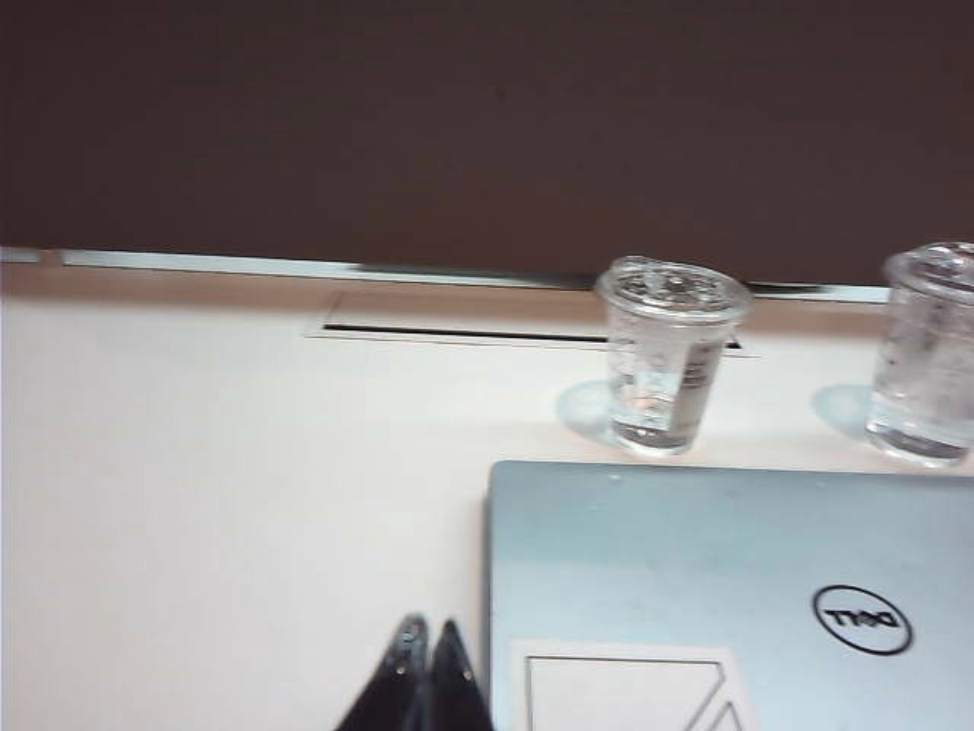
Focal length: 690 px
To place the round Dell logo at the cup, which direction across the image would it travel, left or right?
left
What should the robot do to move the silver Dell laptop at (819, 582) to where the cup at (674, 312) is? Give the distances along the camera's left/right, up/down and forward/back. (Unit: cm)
4.7 cm to the left, then 13.1 cm up, then 7.8 cm forward
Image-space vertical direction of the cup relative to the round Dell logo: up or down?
up
